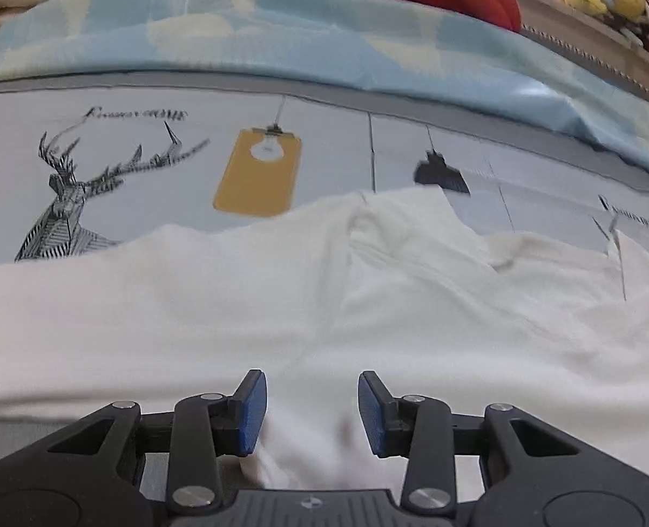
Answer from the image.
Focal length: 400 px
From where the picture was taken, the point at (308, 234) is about 269 mm away.
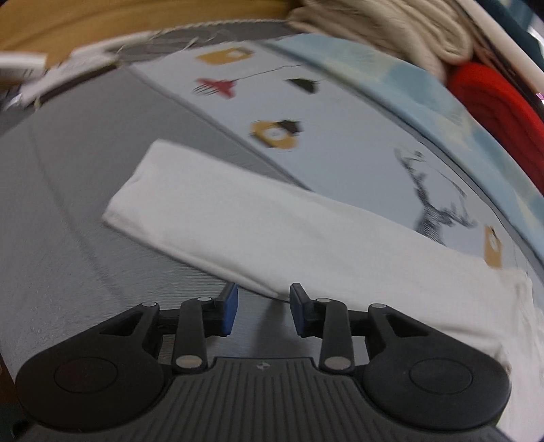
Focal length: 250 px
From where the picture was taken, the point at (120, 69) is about 347 mm away.
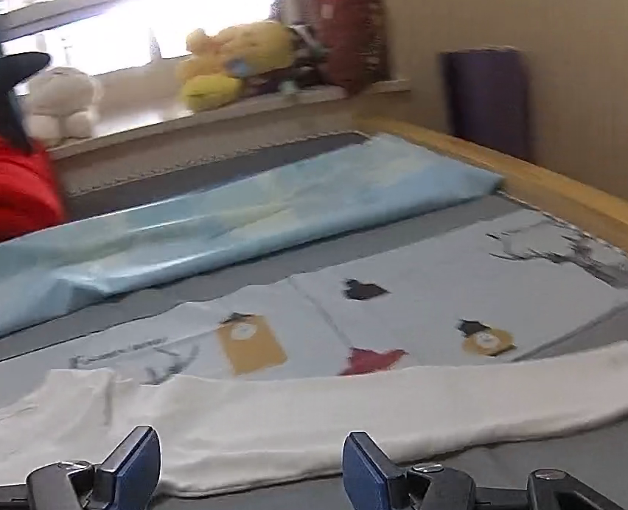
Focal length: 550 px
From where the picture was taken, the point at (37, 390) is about 571 mm away.
